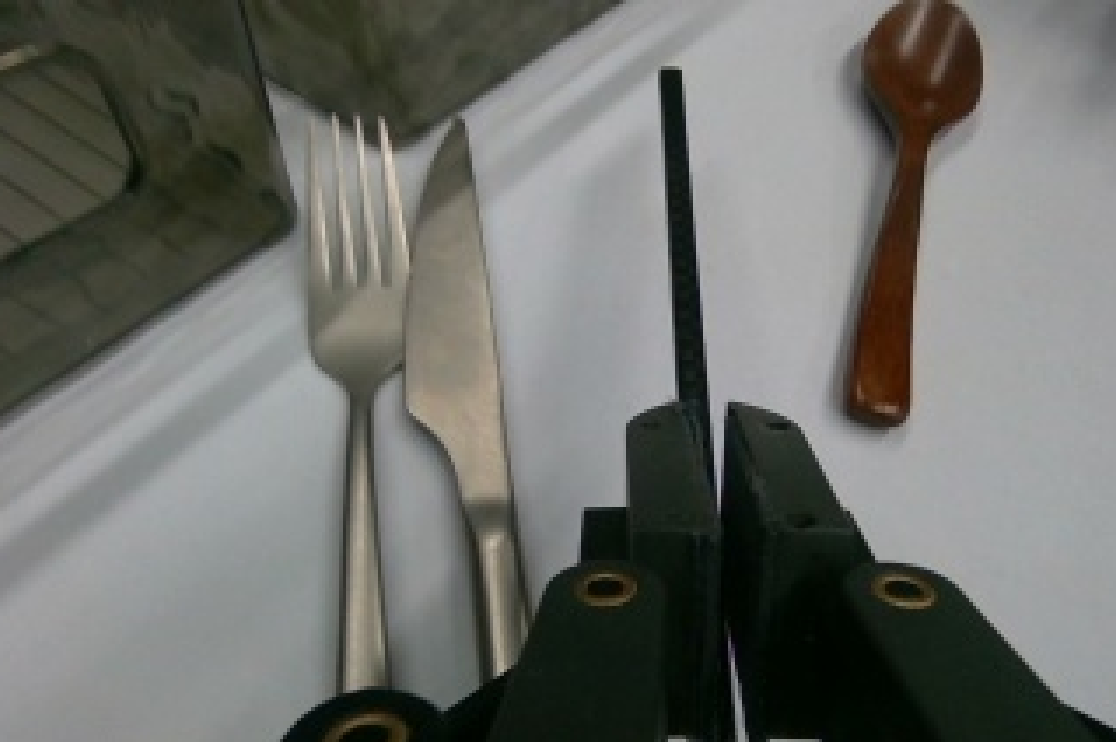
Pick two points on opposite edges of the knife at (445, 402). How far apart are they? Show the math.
Real span ≈ 2.0 cm
Opposite edges: (407, 407), (497, 396)
Apparent span = sqrt((497 - 407)^2 + (407 - 396)^2) = 91 px
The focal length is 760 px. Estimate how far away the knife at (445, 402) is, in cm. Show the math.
Distance from the camera = focal length * real span / apparent span = 760 * 2.0 / 91 = 16.7 cm
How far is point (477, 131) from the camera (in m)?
0.225
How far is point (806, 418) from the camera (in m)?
0.184
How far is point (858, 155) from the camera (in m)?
0.244
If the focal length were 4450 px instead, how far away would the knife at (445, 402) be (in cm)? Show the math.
Distance from the camera = focal length * real span / apparent span = 4450 * 2.0 / 91 = 97.8 cm
